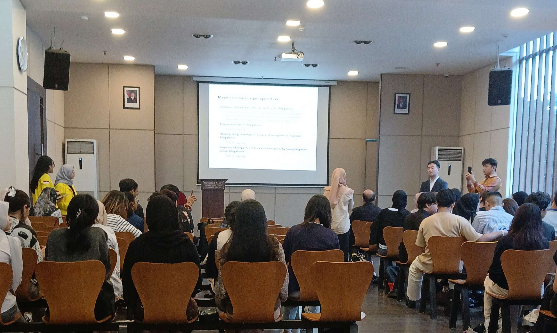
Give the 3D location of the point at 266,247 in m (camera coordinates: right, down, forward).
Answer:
(-0.08, 0.51, 2.84)

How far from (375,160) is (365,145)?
17.5 inches

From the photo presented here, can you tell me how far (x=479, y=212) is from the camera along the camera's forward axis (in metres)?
4.50

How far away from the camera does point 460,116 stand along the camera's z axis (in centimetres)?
1016

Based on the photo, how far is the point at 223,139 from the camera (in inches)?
408

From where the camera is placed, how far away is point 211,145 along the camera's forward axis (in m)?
10.4

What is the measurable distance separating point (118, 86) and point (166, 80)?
4.25ft

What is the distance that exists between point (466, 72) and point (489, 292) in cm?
723

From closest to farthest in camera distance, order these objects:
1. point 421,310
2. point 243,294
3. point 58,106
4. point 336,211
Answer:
point 243,294 < point 421,310 < point 336,211 < point 58,106

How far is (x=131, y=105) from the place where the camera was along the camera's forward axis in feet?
30.9

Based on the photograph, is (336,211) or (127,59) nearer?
(336,211)

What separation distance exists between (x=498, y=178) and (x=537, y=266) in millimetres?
3311

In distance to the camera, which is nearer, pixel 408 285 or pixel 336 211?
pixel 408 285

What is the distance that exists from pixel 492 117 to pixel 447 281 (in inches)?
191

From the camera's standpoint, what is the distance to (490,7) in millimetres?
5516

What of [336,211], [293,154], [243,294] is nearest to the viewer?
[243,294]

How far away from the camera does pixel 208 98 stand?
33.9 feet

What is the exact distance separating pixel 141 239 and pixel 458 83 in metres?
9.11

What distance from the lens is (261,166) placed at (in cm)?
1049

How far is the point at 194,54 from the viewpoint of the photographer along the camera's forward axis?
331 inches

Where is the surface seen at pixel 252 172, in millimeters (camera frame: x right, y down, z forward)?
(-598, 140, 10477)

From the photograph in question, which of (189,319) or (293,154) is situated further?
(293,154)

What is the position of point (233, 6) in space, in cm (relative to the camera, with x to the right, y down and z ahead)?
(-55, -196, 552)
